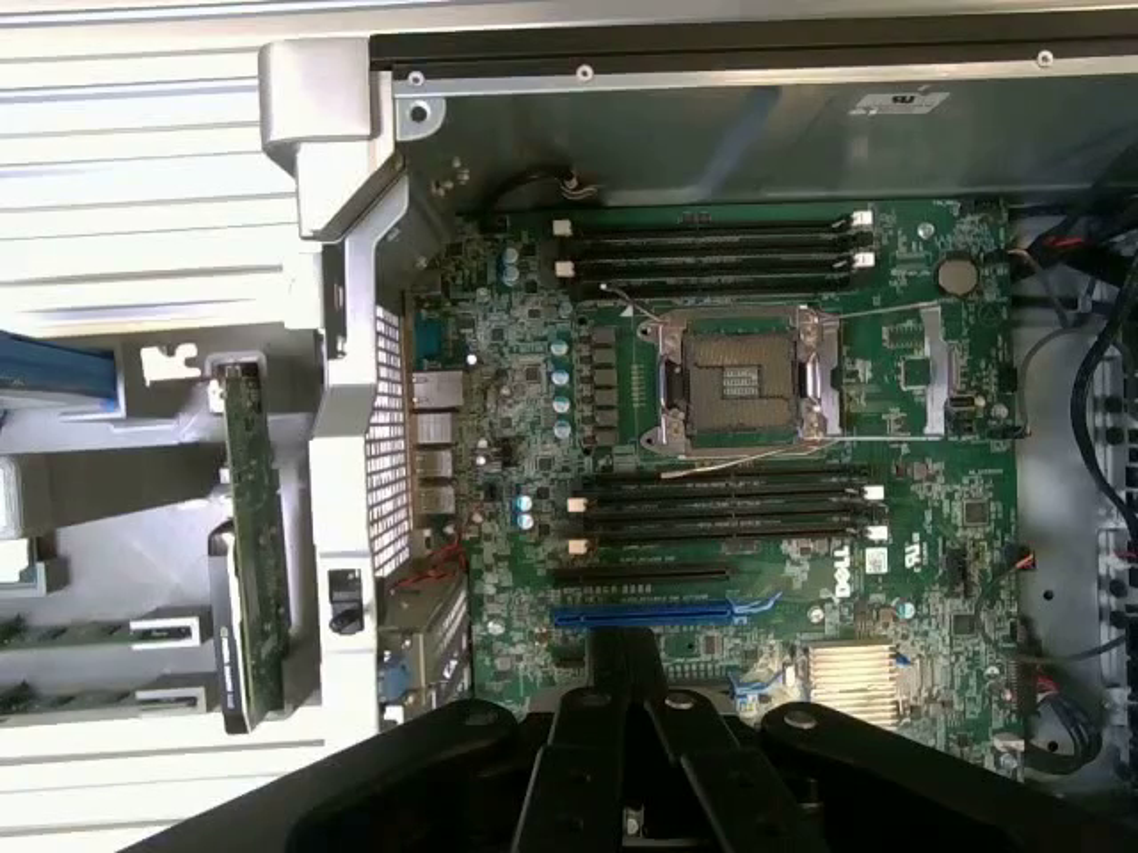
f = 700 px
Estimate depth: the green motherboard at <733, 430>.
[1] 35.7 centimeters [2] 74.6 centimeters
1
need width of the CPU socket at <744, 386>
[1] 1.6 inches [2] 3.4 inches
2
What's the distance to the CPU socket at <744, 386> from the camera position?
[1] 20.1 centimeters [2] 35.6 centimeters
2
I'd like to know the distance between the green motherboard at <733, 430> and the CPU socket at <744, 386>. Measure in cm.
2.3 centimeters
